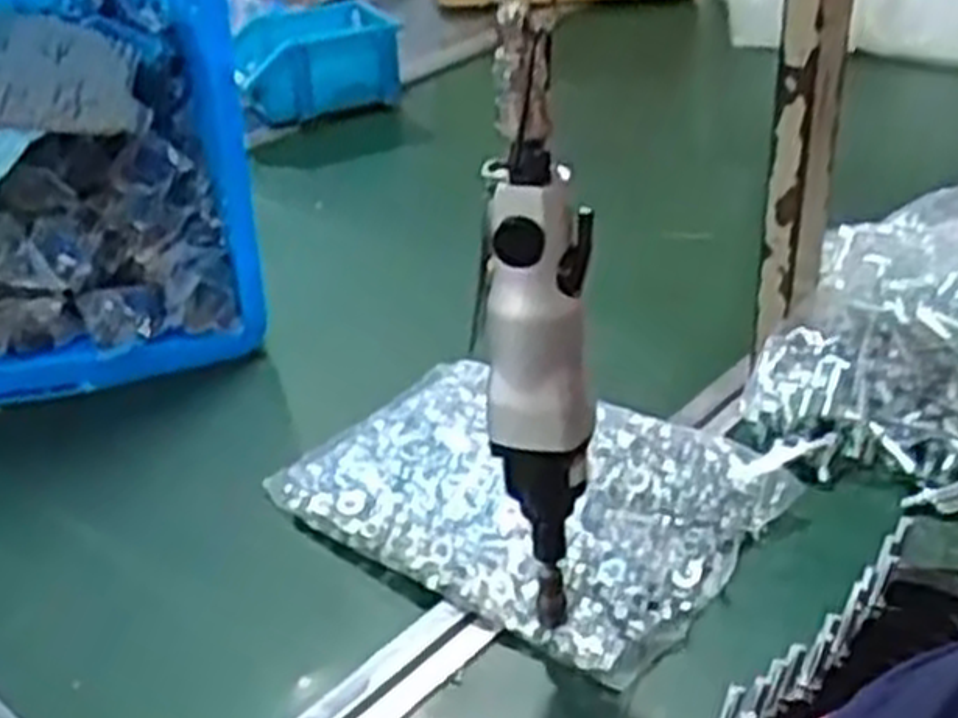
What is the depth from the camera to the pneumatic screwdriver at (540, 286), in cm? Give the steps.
Edge pixels: (532, 20), (544, 629)
Actual size across the view ≈ 28.8 cm
Size in pixels = sqrt((544 - 532)^2 + (629 - 20)^2) = 609 px
Focal length ≈ 1240 px
Depth = focal length * actual size / size in pixels = 1240 * 28.8 / 609 = 58.6 cm
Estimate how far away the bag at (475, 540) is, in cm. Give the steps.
Edge pixels: (264, 483), (801, 493)
Actual size across the view ≈ 32.9 cm
Size in pixels = sqrt((801 - 264)^2 + (493 - 483)^2) = 537 px
Depth = focal length * actual size / size in pixels = 1240 * 32.9 / 537 = 76.0 cm
